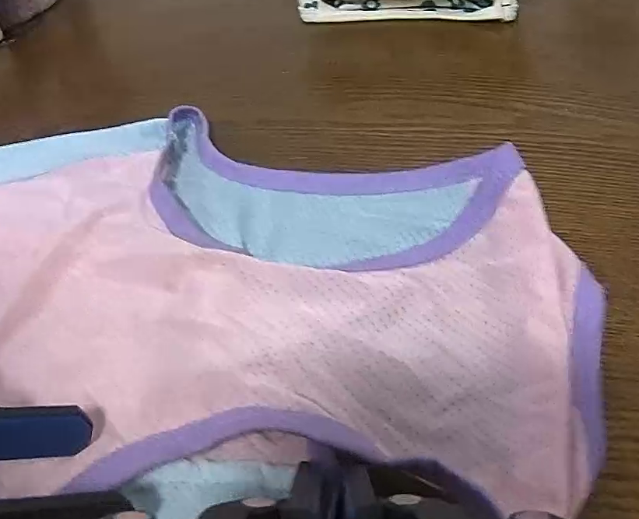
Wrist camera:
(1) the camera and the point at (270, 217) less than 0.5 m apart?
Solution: yes
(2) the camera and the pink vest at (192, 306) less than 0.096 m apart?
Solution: no
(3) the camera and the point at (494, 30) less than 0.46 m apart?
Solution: yes
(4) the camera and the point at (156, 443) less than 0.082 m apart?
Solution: no
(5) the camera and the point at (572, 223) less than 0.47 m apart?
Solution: yes
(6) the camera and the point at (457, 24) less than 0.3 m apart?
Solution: no
